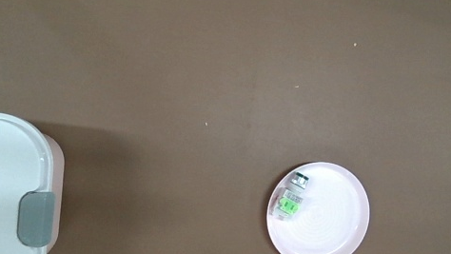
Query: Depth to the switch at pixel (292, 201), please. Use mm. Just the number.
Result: 612
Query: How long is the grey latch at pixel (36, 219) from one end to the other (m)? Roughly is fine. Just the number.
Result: 0.07
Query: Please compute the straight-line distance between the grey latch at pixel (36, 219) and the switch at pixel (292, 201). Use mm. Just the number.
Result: 372
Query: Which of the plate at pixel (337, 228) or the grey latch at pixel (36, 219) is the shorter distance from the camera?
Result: grey latch
